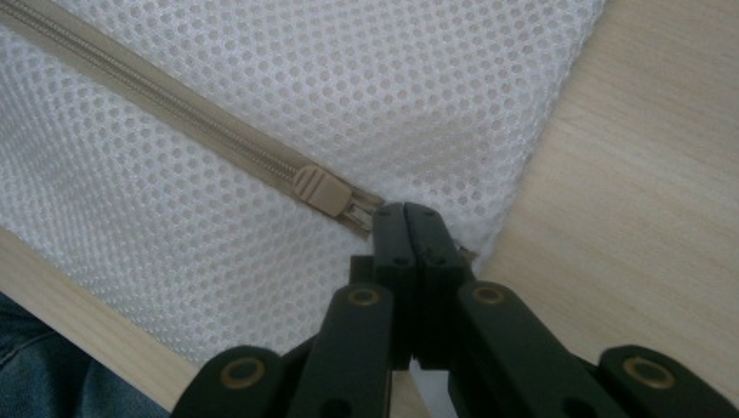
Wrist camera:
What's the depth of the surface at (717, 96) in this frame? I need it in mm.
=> 101
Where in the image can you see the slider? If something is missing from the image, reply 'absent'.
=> (321, 188)
